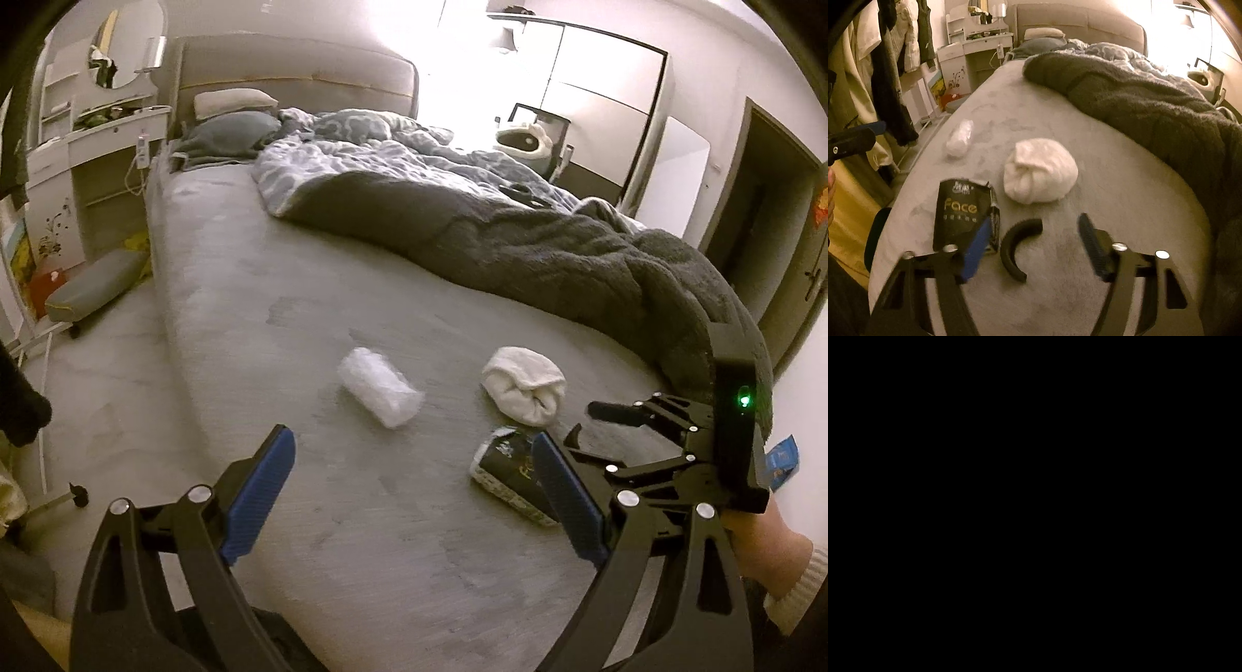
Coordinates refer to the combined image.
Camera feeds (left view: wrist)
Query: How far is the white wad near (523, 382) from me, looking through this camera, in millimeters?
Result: 240 mm
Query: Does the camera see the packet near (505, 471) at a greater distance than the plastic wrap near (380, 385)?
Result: no
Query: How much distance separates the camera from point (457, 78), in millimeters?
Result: 1783 mm
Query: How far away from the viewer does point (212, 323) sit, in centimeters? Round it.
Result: 27 cm
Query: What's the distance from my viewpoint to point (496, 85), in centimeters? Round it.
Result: 173 cm
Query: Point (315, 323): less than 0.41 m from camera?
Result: yes
